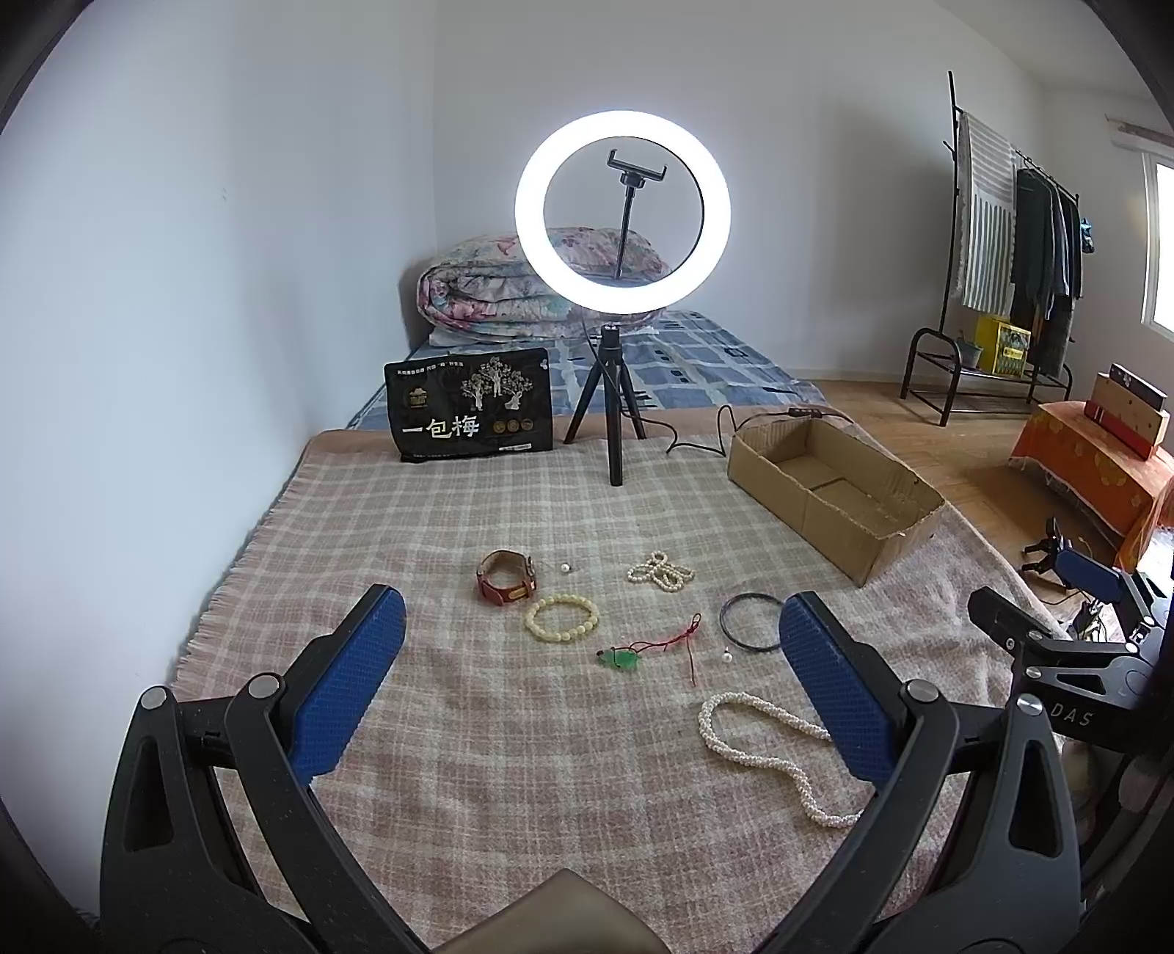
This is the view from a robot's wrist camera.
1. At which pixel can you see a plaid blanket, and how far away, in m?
x=514, y=771, 0.256 metres
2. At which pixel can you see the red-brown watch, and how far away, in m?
x=507, y=578, 0.429 metres
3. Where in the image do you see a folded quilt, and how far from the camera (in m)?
x=514, y=286, 1.203 metres
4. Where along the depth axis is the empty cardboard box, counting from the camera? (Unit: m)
0.563 metres
